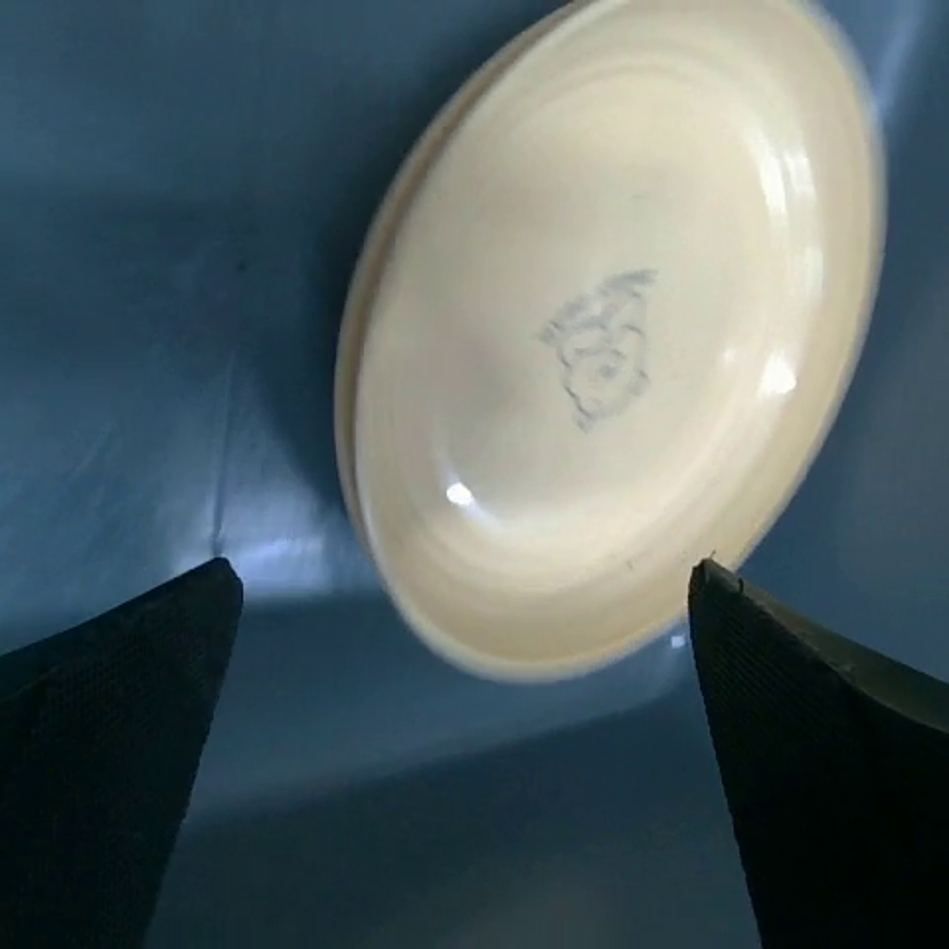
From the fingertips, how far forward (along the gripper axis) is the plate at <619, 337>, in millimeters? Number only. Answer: 104
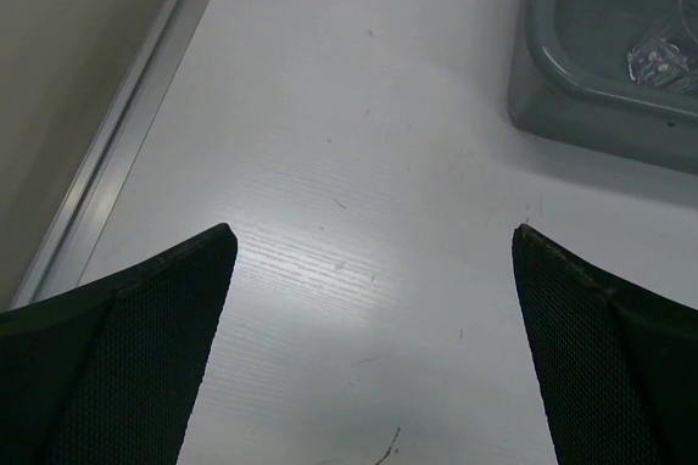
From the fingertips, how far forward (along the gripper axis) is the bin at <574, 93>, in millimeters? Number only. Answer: 147
